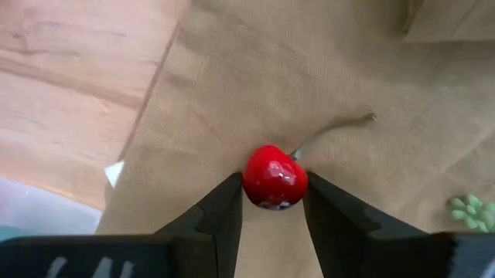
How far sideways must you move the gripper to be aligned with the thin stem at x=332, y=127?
right 2.0 cm
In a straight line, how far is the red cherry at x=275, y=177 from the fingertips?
1.6 cm
